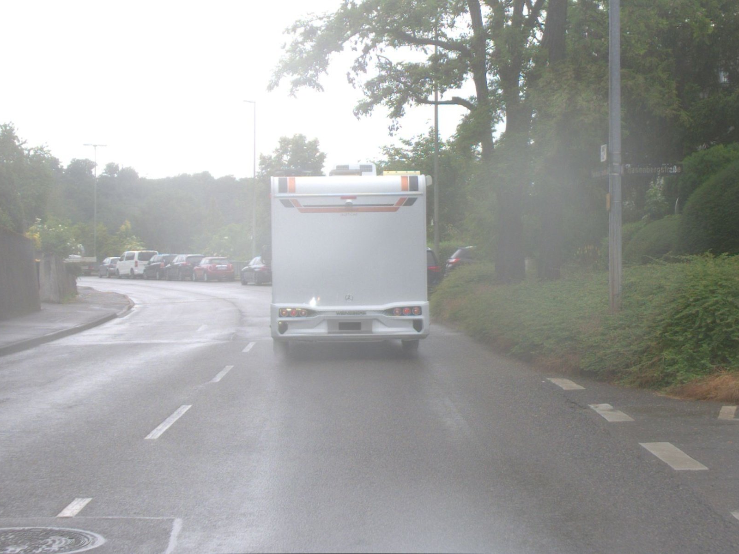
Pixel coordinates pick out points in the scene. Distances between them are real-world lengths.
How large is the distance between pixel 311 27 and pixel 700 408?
16964 millimetres

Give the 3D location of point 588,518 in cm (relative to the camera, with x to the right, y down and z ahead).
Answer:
(127, 139, 921)

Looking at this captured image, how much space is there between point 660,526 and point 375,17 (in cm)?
2307

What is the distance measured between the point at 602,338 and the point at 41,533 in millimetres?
11519

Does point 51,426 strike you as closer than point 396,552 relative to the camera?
No

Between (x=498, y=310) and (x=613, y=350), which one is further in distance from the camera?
(x=498, y=310)

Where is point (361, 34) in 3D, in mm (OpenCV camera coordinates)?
(-154, -4873, 32059)

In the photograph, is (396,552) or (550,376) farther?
(550,376)

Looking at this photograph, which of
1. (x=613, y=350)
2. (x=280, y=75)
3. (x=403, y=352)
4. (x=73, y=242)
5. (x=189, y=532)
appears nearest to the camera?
(x=189, y=532)

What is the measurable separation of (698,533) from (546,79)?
23.1 meters

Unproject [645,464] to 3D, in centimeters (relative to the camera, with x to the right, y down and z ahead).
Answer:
(202, 137, 1167)

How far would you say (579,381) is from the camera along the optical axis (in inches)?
733

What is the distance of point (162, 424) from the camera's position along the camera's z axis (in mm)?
13867

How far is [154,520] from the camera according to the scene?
9056mm

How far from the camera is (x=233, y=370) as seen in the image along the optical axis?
20529mm

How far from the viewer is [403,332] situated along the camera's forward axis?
21790 mm

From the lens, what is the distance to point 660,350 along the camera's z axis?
17880mm

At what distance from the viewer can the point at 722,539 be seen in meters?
8.72

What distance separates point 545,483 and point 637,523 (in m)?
1.76

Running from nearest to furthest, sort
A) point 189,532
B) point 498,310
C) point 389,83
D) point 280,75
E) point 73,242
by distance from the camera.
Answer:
point 189,532 → point 498,310 → point 280,75 → point 389,83 → point 73,242

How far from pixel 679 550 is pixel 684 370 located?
29.2 feet

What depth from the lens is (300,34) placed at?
30.8m

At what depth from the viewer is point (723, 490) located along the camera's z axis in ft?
34.6
